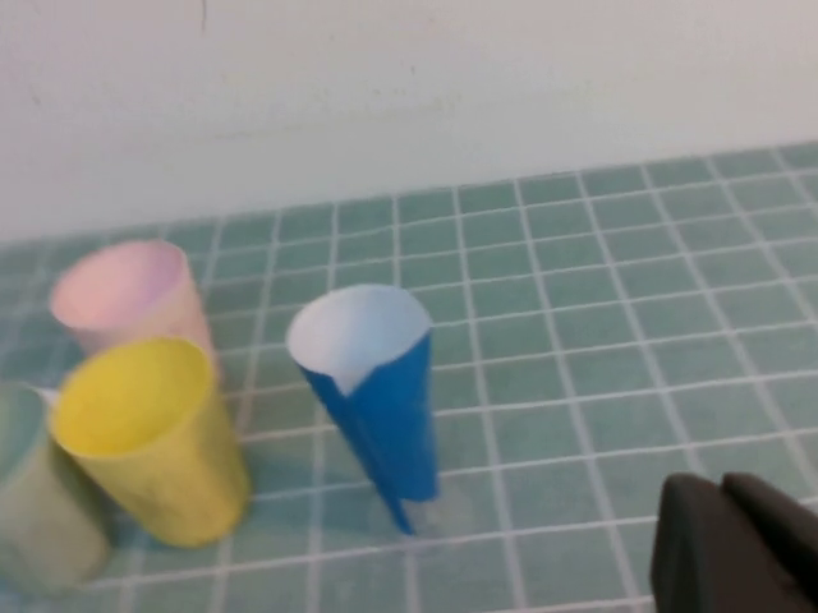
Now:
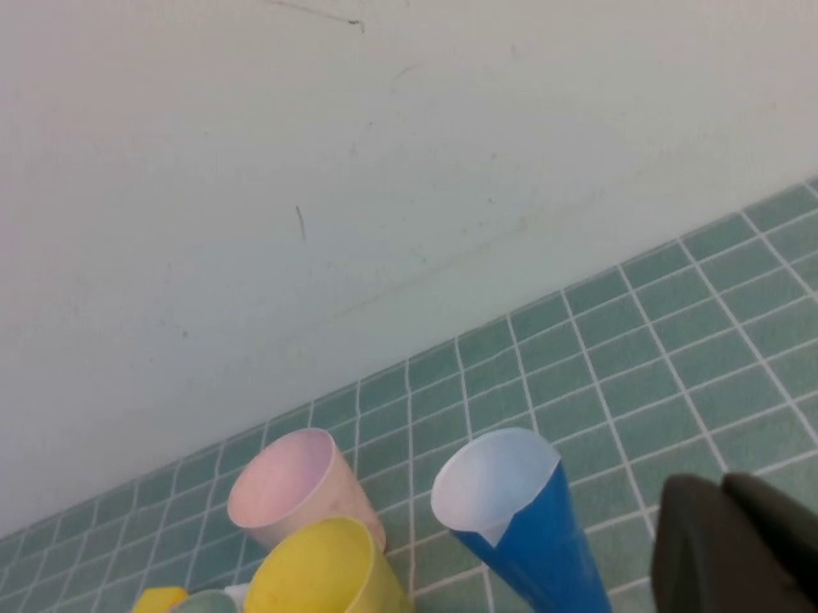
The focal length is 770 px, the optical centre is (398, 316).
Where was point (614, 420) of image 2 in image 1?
[475, 320]
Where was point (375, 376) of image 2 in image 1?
[241, 218]
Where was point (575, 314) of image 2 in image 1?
[462, 213]
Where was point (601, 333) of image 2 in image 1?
[482, 238]
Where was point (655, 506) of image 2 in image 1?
[497, 405]
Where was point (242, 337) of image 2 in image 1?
[104, 131]
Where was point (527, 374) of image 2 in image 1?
[400, 257]
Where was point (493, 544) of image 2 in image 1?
[345, 393]
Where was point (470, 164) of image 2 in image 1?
[409, 22]
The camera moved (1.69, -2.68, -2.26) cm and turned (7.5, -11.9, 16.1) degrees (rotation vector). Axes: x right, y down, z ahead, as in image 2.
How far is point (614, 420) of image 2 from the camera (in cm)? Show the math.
In image 1: (475, 320)
Lens distortion: small
Without the rotation = (475, 320) rotated by (-7.5, 11.9, -16.1) degrees = (654, 377)
Disparity in y = 377 − 420 = -43 px
Pixels from centre = 377 − 316 = 61 px
Depth = (focal length × move down − pixels from centre × move ahead) / disparity = (770 × (-2.68) − 61 × (-2.26)) / (-43) = (-2063.6 − (-137.86)) / (-43) = -1925.74 / (-43) = 44.8 cm
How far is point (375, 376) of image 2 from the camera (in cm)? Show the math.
In image 1: (241, 218)
Lens distortion: small
Without the rotation = (241, 218) rotated by (-7.5, 11.9, -16.1) degrees = (395, 343)
Disparity in y = 343 − 376 = -33 px
Pixels from centre = 343 − 316 = 27 px
Depth = (focal length × move down − pixels from centre × move ahead) / disparity = (770 × (-2.68) − 27 × (-2.26)) / (-33) = (-2063.6 − (-61.02)) / (-33) = -2002.58 / (-33) = 60.7 cm
